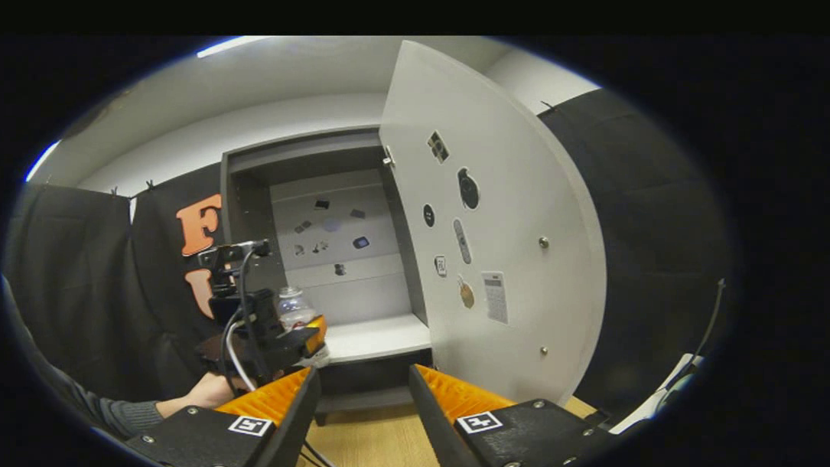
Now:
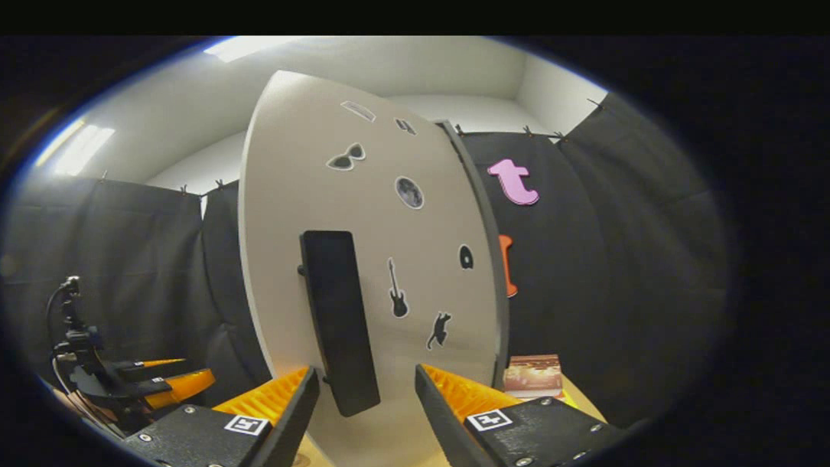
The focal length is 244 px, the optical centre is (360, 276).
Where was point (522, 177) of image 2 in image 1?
hidden
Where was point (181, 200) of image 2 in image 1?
[111, 203]
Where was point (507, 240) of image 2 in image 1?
hidden
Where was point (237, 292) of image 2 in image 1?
[173, 298]
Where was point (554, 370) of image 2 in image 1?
hidden
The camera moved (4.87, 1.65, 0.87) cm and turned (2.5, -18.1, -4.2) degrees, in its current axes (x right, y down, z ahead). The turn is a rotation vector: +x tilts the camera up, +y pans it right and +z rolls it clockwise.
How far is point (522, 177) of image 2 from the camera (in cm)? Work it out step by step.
Same point in image 1: hidden, so can't triangulate
Depth ≈ 74.0 cm
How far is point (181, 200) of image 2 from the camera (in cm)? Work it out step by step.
Same point in image 1: (111, 203)
Lens distortion: too large to triangulate
Depth ≈ 97.0 cm
